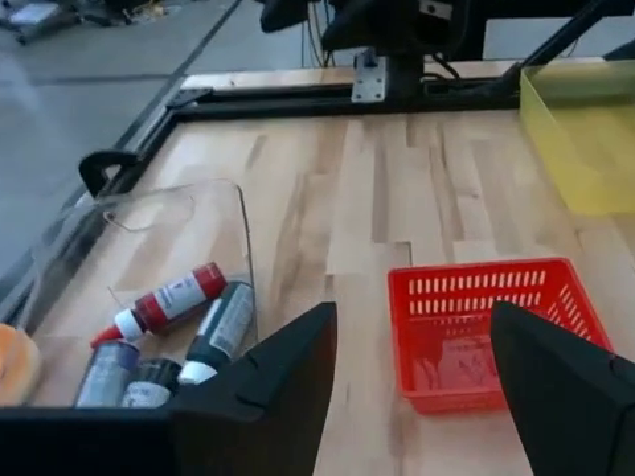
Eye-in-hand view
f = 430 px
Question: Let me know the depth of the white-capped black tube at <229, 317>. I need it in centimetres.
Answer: Roughly 36.0 centimetres.

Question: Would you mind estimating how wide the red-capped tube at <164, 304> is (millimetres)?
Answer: Roughly 31 millimetres.

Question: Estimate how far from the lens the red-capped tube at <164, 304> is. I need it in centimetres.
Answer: Roughly 37.3 centimetres.

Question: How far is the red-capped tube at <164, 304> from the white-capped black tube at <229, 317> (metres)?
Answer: Roughly 0.064 metres.

